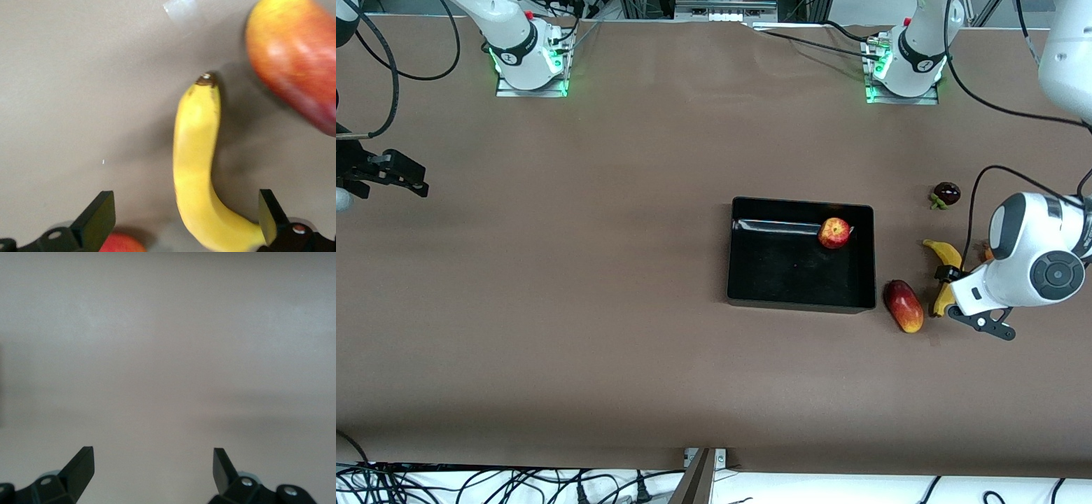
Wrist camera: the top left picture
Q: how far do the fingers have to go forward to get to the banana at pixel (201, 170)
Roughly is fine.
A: 4 cm
